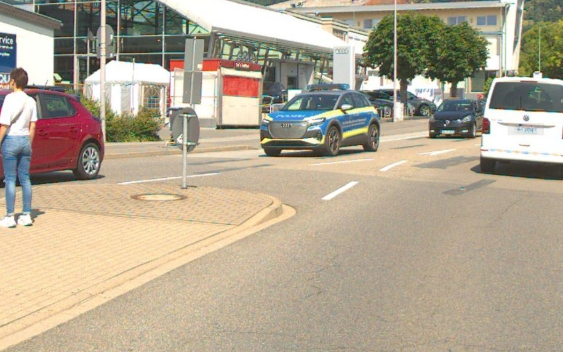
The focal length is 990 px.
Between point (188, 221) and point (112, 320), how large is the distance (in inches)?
183

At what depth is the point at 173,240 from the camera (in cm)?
1014

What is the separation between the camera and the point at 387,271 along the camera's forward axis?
896 cm

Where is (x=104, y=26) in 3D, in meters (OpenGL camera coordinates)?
(-5.03, 4.03, -27.80)

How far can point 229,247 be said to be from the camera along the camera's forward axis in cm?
993

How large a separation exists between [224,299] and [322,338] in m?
1.33

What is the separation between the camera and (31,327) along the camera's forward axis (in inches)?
265

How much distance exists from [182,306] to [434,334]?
6.07 ft

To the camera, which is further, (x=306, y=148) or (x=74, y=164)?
(x=306, y=148)

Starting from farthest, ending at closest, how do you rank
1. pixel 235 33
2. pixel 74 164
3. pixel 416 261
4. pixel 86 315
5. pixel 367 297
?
pixel 235 33, pixel 74 164, pixel 416 261, pixel 367 297, pixel 86 315

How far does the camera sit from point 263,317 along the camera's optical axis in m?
7.24

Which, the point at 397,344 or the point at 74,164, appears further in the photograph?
the point at 74,164

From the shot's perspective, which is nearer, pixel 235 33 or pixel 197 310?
pixel 197 310

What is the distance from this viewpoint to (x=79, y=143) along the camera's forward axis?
1592cm

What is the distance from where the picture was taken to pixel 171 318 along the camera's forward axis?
279 inches

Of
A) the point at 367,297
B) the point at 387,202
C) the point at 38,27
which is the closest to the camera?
the point at 367,297

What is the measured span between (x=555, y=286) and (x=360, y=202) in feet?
19.5

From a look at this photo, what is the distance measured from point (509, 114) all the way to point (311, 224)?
9.54 metres

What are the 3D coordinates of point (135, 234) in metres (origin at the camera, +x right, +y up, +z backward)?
(-1.54, -0.59, -10.50)

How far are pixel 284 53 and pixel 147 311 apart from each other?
5451 centimetres

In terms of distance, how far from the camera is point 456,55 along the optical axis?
7307 centimetres

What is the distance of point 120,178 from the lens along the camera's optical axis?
16741 mm

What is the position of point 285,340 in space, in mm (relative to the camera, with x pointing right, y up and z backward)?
(21, -1025, -6596)
